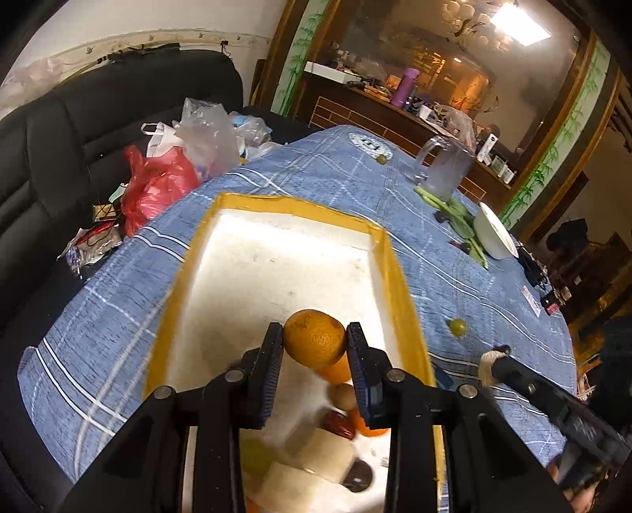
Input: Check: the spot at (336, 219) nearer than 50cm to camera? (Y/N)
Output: Y
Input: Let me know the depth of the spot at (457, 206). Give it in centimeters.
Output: 48cm from the camera.
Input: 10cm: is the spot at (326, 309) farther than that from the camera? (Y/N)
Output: Y
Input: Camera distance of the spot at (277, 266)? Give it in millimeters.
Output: 231mm, roughly.
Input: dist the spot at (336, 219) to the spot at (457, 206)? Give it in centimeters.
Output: I get 39cm.
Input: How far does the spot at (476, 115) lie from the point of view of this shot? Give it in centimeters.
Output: Looks like 86cm.
